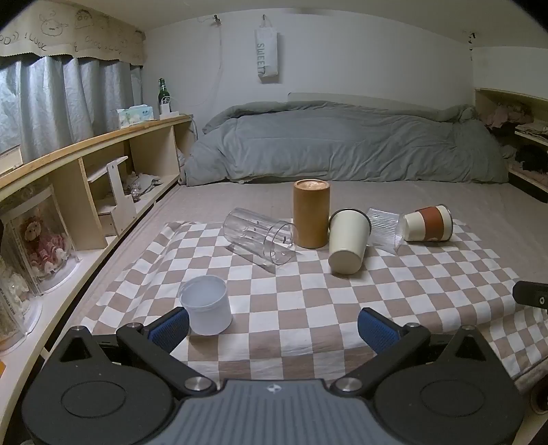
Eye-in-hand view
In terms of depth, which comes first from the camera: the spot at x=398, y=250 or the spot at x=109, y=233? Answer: the spot at x=398, y=250
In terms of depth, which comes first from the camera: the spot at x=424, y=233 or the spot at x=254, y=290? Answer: the spot at x=254, y=290
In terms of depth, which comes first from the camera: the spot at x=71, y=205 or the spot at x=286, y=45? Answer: the spot at x=71, y=205
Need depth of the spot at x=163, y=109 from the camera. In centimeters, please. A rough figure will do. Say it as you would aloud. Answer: one hundred eight centimetres
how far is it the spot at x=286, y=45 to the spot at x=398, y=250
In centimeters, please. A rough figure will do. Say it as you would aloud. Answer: one hundred thirty-two centimetres
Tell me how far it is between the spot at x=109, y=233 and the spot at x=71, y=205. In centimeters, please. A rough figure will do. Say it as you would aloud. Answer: fifteen centimetres
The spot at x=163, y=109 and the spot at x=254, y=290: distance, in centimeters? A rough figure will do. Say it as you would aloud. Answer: one hundred sixteen centimetres
